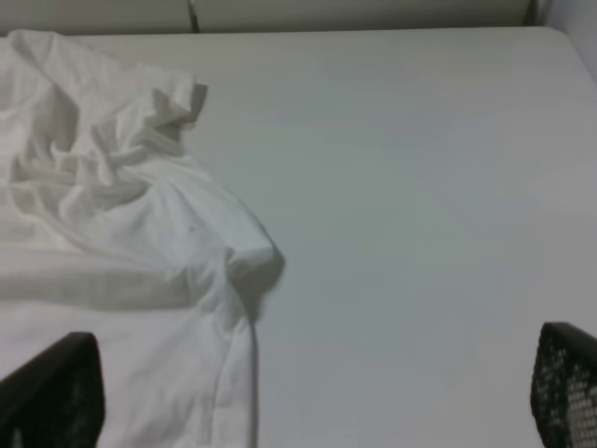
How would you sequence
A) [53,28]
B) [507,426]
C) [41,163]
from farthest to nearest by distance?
1. [53,28]
2. [41,163]
3. [507,426]

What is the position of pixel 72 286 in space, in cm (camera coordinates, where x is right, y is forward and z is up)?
(-16.9, 42.8, -4.4)

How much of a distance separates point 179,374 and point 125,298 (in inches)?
3.06

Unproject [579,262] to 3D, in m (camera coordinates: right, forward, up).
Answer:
(0.216, 0.432, -0.027)

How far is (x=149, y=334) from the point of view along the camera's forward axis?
0.41 meters

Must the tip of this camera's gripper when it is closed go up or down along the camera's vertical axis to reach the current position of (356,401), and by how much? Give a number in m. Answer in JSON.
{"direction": "down", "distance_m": 0.083}

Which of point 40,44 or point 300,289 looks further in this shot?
point 40,44

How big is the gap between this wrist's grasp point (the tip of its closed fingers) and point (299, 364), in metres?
0.28

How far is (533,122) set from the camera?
0.54 m

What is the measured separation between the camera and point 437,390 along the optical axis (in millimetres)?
371

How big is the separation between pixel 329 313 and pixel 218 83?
31.0 cm

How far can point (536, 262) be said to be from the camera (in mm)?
434

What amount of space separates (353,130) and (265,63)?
147 millimetres

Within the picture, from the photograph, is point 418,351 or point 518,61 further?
point 518,61

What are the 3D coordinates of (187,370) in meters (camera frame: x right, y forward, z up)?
(-0.074, 0.388, -0.098)

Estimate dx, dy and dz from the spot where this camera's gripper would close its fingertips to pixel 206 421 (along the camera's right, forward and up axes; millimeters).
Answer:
(-62, 245, -94)

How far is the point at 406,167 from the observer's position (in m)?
0.51

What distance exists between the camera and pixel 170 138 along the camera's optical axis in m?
0.52

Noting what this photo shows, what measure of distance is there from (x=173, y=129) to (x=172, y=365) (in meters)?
0.25

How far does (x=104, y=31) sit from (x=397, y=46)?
359 millimetres

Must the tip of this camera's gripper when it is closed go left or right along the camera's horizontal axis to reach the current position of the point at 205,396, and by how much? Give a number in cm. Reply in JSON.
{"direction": "left", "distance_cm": 6.5}

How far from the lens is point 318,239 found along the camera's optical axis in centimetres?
45.9

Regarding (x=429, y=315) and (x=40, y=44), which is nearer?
(x=429, y=315)

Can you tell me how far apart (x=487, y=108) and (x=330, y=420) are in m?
0.35

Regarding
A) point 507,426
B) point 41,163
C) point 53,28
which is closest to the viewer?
point 507,426

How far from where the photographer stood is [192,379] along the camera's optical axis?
0.38m

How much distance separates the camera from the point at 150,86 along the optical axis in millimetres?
573
